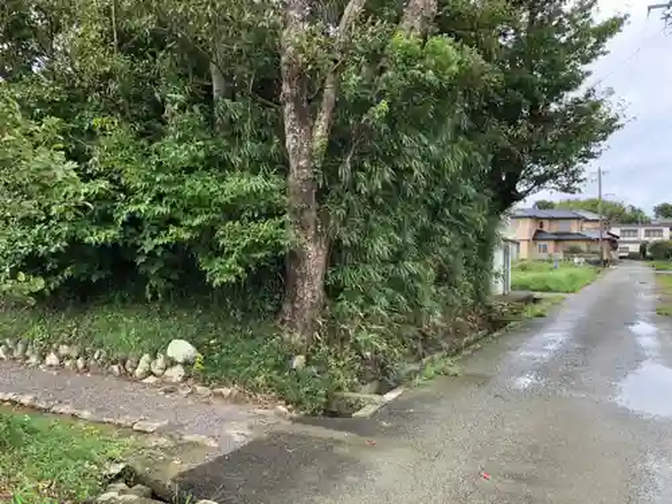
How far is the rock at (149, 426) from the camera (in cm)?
430.3
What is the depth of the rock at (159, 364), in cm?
552.0
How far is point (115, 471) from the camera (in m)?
3.367
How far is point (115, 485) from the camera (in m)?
3.213
